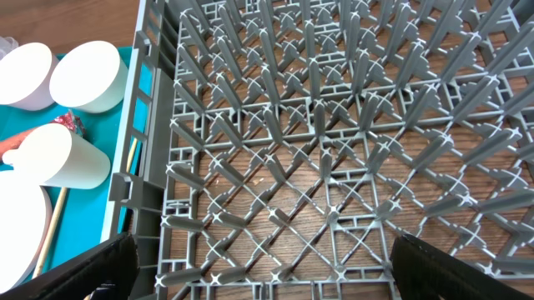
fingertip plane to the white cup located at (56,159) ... 208 mm.
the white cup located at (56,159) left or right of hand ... Left.
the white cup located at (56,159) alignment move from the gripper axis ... Left 247 mm and down 71 mm.
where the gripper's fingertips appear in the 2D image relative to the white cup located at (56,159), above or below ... Below.
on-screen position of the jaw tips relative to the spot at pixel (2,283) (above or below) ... Above.
